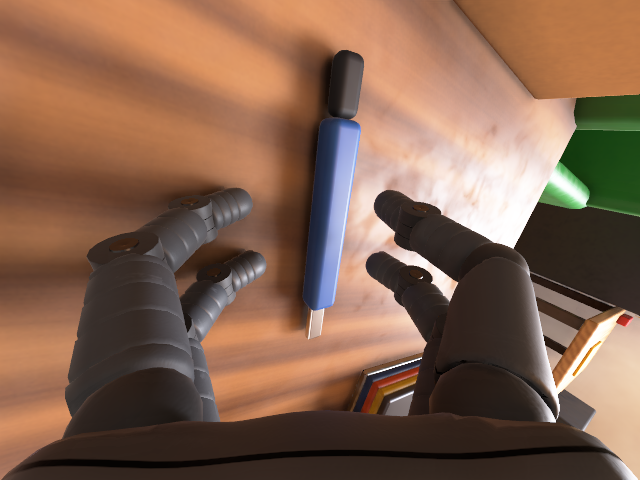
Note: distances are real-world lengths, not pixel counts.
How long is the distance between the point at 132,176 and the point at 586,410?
264.7cm

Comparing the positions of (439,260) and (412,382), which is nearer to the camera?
(439,260)

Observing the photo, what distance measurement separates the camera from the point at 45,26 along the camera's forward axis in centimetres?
8.1

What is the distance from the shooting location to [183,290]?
13.6 cm

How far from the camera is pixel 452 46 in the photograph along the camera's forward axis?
0.17m

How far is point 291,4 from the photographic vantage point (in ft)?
0.37

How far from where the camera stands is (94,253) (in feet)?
0.23

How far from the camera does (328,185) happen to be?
13.8cm

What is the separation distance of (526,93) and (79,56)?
0.31m

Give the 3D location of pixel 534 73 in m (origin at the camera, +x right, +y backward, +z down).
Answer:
(0.167, -0.196, -0.129)

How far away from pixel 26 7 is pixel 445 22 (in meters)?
0.20

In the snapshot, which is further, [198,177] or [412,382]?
[412,382]

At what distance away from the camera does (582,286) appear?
5.211ft

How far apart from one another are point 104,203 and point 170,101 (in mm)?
50

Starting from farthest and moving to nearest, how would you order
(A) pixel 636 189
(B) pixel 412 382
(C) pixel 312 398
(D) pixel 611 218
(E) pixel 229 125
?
(D) pixel 611 218, (A) pixel 636 189, (B) pixel 412 382, (C) pixel 312 398, (E) pixel 229 125

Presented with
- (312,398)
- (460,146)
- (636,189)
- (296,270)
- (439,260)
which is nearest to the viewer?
(439,260)

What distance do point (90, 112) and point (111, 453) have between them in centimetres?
11.4

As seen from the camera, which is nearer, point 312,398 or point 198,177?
point 198,177

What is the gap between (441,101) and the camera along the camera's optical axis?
0.18 m

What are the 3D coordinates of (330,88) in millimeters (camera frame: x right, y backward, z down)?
(5, -128, -77)

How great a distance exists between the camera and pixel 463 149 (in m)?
0.21

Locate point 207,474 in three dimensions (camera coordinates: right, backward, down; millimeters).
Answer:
(-12, -27, 25)

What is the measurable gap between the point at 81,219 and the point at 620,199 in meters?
1.23
